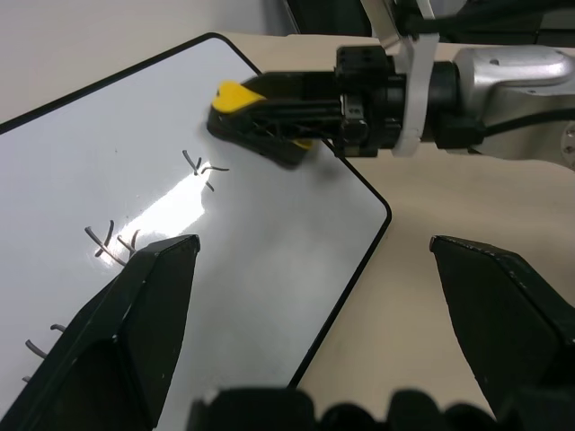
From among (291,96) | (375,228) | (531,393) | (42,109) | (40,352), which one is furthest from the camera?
(375,228)

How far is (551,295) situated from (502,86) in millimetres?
165

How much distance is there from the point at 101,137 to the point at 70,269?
0.07m

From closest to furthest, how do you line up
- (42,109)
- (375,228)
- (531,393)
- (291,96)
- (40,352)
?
(531,393) → (40,352) → (42,109) → (291,96) → (375,228)

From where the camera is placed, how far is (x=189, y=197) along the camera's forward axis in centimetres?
20.4

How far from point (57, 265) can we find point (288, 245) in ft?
0.41

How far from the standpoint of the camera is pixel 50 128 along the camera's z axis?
181mm

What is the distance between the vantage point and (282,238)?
227 mm

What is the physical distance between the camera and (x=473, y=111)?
0.20 metres

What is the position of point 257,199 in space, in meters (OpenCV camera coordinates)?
(-0.019, -0.011, 0.227)

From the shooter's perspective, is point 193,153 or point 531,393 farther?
point 193,153

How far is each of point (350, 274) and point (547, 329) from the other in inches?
7.38

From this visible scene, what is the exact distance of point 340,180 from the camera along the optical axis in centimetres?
27.3

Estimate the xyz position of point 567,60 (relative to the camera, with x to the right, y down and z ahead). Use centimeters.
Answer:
(15.3, -8.6, 19.0)

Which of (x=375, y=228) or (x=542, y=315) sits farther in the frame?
(x=375, y=228)

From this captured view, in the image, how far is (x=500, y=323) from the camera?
0.237 ft

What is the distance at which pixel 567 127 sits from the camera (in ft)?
0.64

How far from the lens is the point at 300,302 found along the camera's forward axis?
218mm

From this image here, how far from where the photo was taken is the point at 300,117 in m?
0.20

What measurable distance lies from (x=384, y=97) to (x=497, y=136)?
7.2 centimetres

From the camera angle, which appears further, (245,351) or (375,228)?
(375,228)

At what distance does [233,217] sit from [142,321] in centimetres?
14.9

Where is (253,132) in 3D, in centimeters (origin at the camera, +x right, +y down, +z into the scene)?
(-2.1, -5.3, 22.0)
